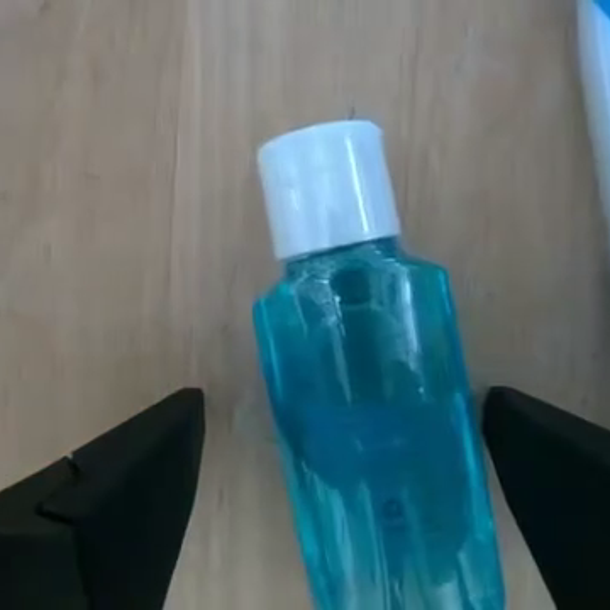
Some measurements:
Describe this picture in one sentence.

A see-through blue bottle with a white cap lies on a light wooden surface between two black gripper fingers, with part of a pale object at the right edge.

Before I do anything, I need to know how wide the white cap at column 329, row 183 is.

Close to 22 millimetres.

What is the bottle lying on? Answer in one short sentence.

The bottle is lying on a wooden surface.

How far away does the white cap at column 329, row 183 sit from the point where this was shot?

94 millimetres.

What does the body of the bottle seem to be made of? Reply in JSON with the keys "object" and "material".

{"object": "bottle body", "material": "clear plastic"}

